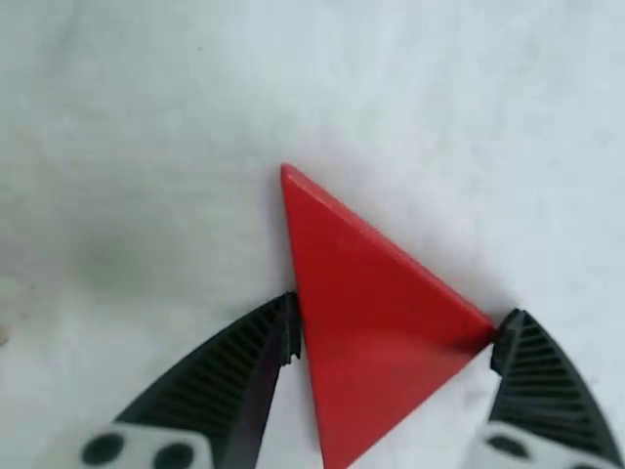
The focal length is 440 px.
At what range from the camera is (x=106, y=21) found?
92 millimetres

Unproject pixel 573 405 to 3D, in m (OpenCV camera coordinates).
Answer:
(0.047, 0.032, 0.083)

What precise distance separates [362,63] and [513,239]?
0.178ft

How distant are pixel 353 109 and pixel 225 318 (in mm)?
65

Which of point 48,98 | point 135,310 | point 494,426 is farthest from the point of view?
point 135,310

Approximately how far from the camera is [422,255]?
109mm

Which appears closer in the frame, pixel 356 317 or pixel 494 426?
pixel 494 426

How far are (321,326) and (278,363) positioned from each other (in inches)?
0.56

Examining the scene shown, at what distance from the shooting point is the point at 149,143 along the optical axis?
10.2 centimetres

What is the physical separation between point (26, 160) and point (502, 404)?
0.12 m

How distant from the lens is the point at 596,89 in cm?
9.2

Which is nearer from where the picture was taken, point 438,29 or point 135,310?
point 438,29

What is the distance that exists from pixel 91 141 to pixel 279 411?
0.09m

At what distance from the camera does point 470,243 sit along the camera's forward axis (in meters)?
0.11

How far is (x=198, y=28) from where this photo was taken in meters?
0.09

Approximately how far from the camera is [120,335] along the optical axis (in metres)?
0.12

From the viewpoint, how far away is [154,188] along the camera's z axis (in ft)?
0.35

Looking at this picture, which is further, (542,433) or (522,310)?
(522,310)

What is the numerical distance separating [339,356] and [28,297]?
86mm

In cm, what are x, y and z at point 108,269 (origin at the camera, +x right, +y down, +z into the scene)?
(-5.6, 0.9, 11.6)

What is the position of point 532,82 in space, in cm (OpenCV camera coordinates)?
(4.4, -3.2, 9.2)

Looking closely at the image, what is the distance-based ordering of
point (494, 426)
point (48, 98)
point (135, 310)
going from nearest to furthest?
1. point (494, 426)
2. point (48, 98)
3. point (135, 310)

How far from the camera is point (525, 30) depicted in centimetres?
8.9
